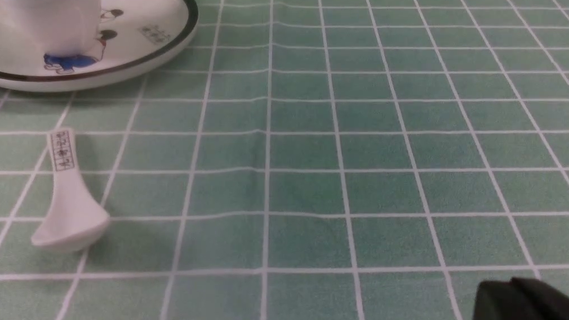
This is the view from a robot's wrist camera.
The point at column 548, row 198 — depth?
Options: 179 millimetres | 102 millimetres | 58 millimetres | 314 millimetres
314 millimetres
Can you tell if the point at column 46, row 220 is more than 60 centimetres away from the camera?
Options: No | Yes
No
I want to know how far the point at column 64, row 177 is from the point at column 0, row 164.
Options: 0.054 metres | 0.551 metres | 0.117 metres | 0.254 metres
0.054 metres
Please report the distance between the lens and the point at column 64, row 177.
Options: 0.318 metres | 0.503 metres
0.318 metres
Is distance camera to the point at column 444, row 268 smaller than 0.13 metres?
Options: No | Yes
No
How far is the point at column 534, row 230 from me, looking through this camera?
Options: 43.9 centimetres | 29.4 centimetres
29.4 centimetres
